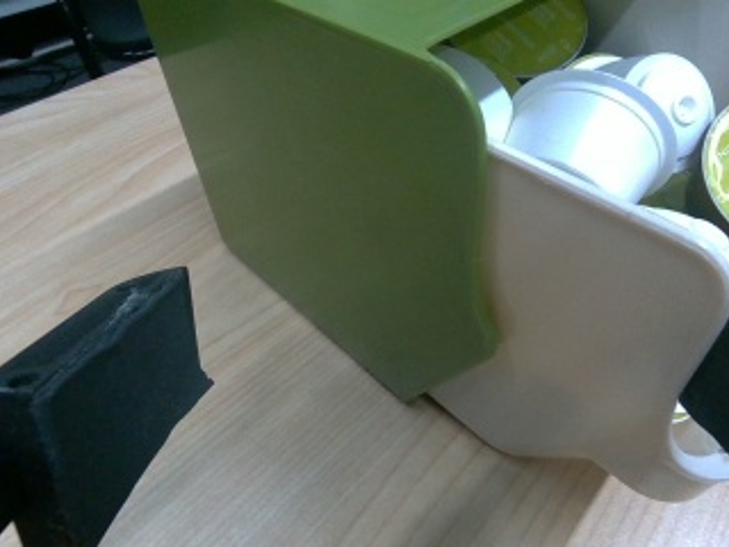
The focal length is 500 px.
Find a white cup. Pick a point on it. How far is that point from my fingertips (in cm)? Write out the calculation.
Where the fingertips would meet: pixel (432, 302), depth: about 11.2 cm
White cup: pixel (591, 124), depth: about 14.1 cm
Ahead = object depth - fingertip depth = 14.1 - 11.2 = 2.9 cm
Right of the fingertips: about 4.9 cm
Down from the fingertips: about -4.9 cm
Distance = sqrt(ahead^2 + right^2 + down^2) = sqrt(2.9^2 + 4.9^2 + (-4.9)^2) = 7.5 cm
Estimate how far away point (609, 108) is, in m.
0.142
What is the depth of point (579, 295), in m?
0.084
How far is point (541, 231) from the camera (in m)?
0.081
